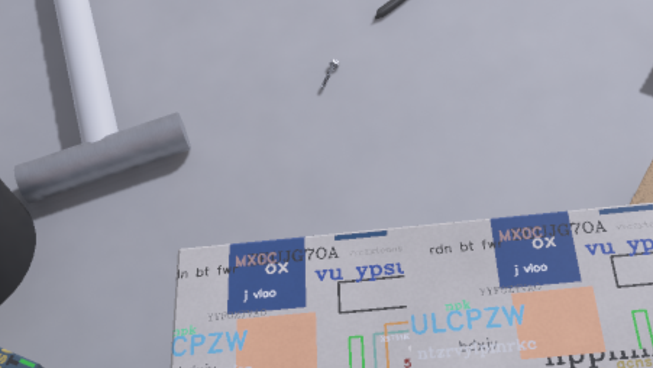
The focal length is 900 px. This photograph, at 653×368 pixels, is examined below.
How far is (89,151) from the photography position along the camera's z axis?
590mm

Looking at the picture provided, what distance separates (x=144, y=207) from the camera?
1.945ft

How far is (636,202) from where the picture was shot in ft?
1.692

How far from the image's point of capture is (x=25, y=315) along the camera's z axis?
56.4 centimetres

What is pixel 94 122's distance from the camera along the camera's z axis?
60.3cm

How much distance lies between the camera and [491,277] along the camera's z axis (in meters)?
0.213

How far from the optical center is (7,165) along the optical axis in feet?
2.056

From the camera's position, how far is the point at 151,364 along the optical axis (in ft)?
1.755

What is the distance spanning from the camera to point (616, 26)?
2.016 ft
